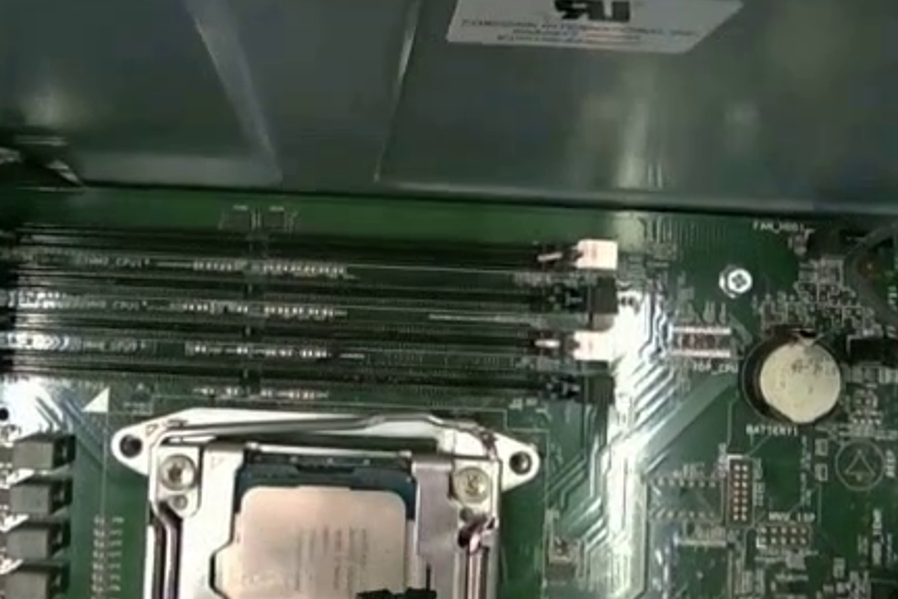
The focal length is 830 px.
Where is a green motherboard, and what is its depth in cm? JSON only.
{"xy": [684, 500], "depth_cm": 20.2}
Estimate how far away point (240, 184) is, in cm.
19.5
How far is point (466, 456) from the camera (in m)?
0.20
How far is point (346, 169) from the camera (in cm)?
17.2
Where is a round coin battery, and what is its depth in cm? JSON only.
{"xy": [790, 375], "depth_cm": 19.8}
